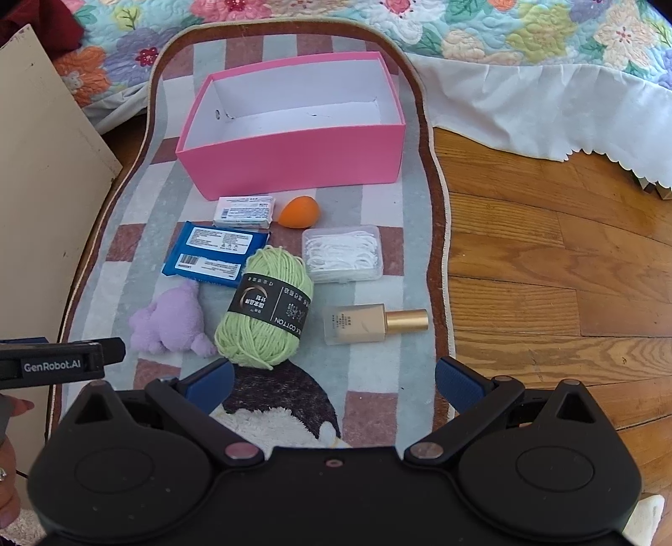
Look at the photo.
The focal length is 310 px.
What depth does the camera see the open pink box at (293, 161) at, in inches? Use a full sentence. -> The open pink box at (293, 161) lies at roughly 14.4 inches from the camera.
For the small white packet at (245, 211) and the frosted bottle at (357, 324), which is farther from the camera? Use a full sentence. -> For the small white packet at (245, 211) versus the frosted bottle at (357, 324), the deeper object is the small white packet.
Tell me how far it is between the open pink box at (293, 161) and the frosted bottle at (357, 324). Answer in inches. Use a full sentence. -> Taking depth into account, the open pink box at (293, 161) and the frosted bottle at (357, 324) are 8.5 inches apart.
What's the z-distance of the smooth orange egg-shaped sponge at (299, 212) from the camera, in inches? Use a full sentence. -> The smooth orange egg-shaped sponge at (299, 212) appears at a camera distance of 14.6 inches.
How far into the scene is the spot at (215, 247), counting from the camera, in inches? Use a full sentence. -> In camera coordinates, the spot at (215, 247) has a depth of 15.1 inches.
